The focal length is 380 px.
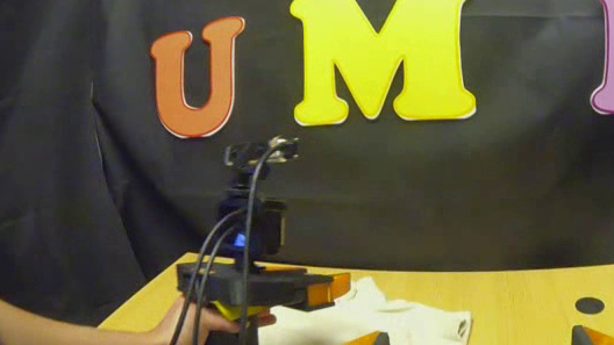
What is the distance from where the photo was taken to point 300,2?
70.4 centimetres

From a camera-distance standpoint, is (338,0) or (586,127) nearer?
(586,127)

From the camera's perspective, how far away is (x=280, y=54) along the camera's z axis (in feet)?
2.473

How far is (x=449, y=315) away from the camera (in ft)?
1.821

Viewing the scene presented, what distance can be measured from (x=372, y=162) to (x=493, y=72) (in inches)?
11.71

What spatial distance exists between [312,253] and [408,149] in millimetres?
353

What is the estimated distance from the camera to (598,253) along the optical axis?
58.1 cm

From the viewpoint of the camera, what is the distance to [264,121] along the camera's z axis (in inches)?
31.62

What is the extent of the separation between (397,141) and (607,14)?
491 millimetres

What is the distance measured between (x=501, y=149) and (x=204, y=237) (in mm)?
767

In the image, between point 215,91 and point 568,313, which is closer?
point 568,313

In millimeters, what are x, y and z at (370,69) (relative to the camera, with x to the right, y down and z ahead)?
(107, -218, 671)

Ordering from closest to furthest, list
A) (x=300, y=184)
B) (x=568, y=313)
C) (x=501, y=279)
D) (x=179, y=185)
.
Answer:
(x=568, y=313) → (x=501, y=279) → (x=300, y=184) → (x=179, y=185)

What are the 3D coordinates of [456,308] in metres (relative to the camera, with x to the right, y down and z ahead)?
(0.248, 0.280, 0.588)

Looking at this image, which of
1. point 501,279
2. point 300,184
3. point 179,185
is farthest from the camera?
point 179,185

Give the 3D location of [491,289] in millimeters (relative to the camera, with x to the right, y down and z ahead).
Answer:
(333, 259, 612)

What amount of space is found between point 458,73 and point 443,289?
46.8 centimetres

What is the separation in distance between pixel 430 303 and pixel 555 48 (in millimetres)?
585

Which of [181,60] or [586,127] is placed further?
[181,60]

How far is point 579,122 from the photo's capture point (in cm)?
53.2

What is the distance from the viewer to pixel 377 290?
677 mm

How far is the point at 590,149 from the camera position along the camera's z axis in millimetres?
536

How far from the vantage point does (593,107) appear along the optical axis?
512 mm
